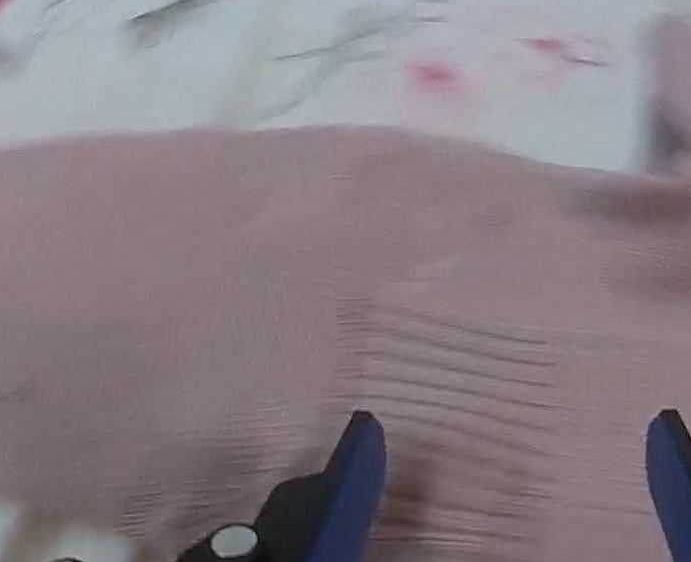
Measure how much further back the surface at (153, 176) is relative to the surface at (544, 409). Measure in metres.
Approximately 0.044 metres.
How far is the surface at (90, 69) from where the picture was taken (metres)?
Approximately 0.275 metres.
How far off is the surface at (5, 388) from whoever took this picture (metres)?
Approximately 0.198 metres.
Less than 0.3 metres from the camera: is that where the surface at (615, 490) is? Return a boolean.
True
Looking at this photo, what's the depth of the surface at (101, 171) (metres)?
Approximately 0.239 metres.
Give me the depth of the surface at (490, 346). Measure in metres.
Approximately 0.206 metres.
